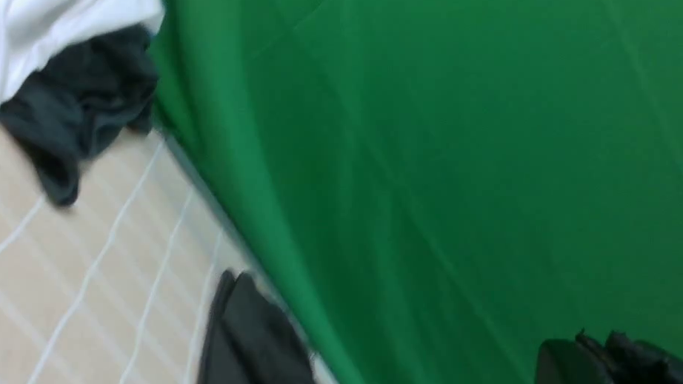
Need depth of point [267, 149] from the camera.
Approx. 63.9 cm.

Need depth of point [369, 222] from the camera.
Approx. 66.1 cm.

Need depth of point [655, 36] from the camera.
Approx. 59.1 cm.

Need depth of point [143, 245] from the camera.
Approx. 54.2 cm.

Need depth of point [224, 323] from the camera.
Approx. 58.5 cm.

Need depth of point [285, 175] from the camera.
Approx. 64.8 cm.

